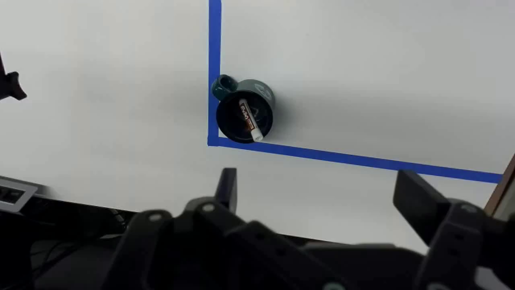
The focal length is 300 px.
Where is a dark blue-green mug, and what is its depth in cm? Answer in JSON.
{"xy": [227, 125], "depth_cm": 55.5}
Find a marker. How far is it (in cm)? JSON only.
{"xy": [250, 121], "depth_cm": 53.8}
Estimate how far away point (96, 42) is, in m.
0.595
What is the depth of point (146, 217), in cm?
10.7
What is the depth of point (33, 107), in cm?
68.9
